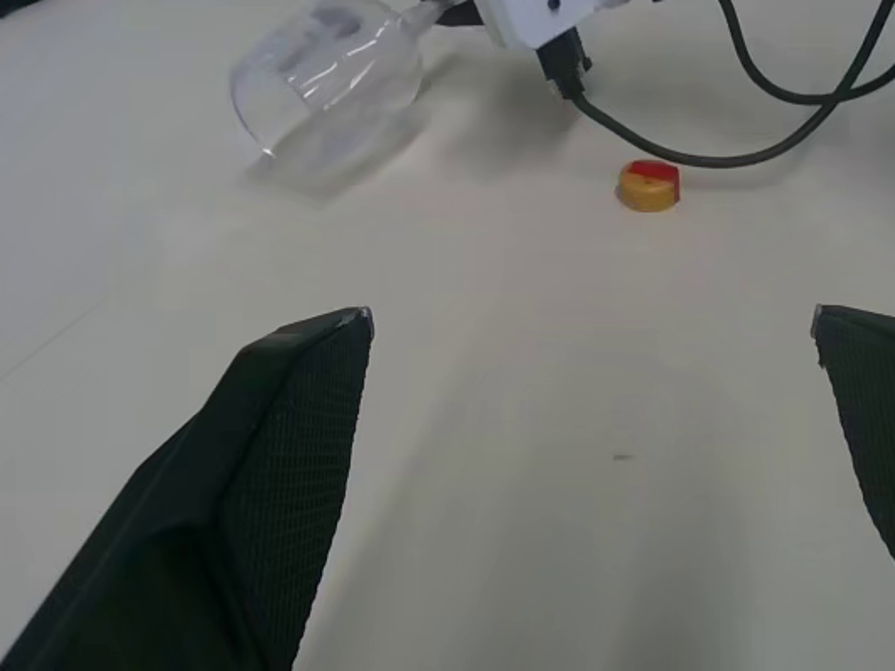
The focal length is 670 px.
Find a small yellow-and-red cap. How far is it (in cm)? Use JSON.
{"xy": [649, 184], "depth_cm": 31.4}
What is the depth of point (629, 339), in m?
0.258
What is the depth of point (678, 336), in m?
0.259
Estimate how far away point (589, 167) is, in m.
0.350
